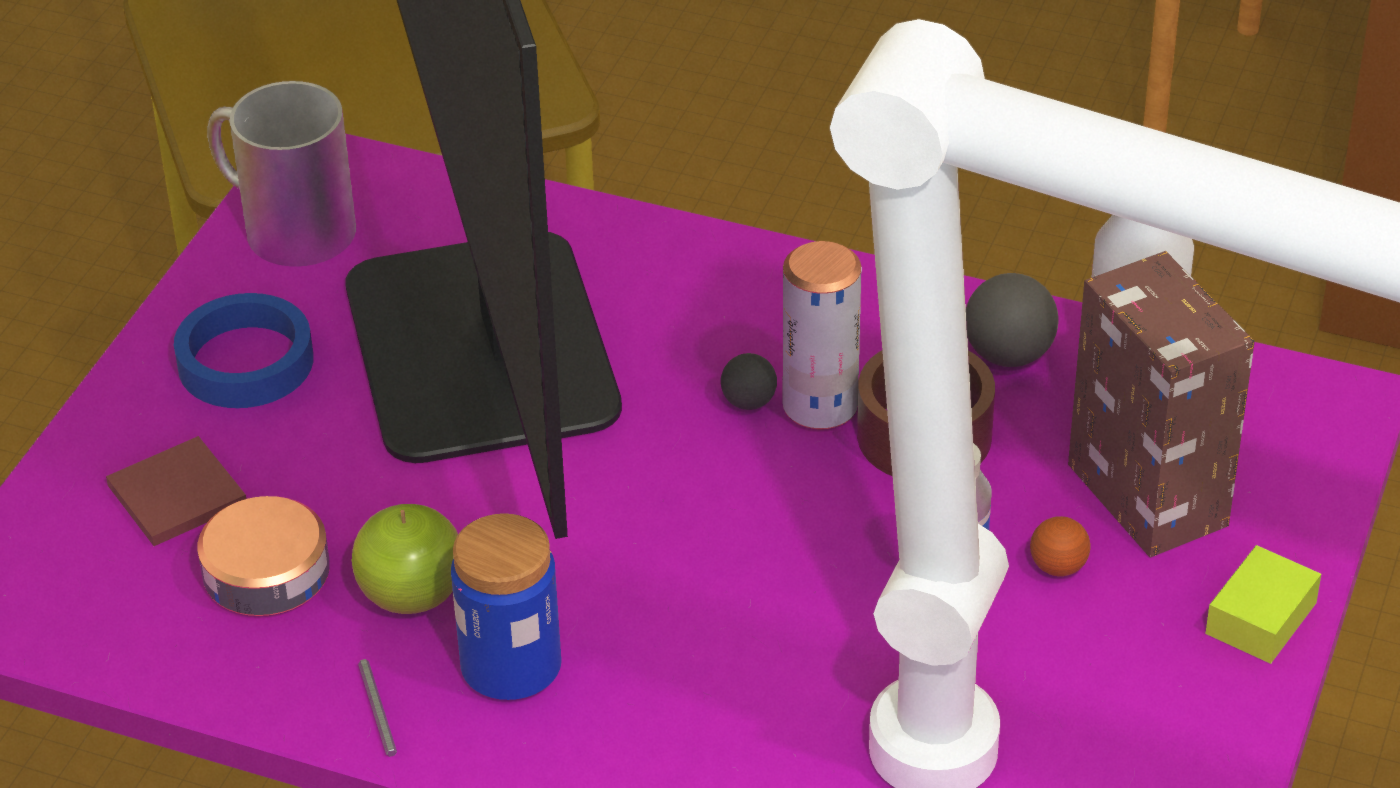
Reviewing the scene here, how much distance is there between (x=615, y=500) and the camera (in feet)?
6.969

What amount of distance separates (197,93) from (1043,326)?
1.369 metres

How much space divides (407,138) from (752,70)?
934 mm

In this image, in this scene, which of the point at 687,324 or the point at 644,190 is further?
the point at 644,190

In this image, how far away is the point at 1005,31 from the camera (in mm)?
4110

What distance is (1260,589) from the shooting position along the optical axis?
79.22 inches

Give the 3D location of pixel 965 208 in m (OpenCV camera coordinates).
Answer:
(0.329, -0.230, 3.839)

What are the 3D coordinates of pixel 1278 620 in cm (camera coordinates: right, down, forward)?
(37.1, 14.5, 199.2)

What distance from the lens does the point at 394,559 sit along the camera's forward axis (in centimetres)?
200.3

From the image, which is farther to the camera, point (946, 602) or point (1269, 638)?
point (1269, 638)

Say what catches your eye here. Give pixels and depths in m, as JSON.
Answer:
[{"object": "monitor", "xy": [440, 292], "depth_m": 2.273}]

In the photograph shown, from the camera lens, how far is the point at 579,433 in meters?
2.169

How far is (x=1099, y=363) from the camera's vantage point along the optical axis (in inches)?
80.62

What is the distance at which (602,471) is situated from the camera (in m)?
2.145

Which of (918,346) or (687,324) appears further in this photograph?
(687,324)

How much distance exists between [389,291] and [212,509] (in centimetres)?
24.7

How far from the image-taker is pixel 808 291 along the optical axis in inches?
82.05

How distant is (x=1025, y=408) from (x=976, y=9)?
2036 millimetres
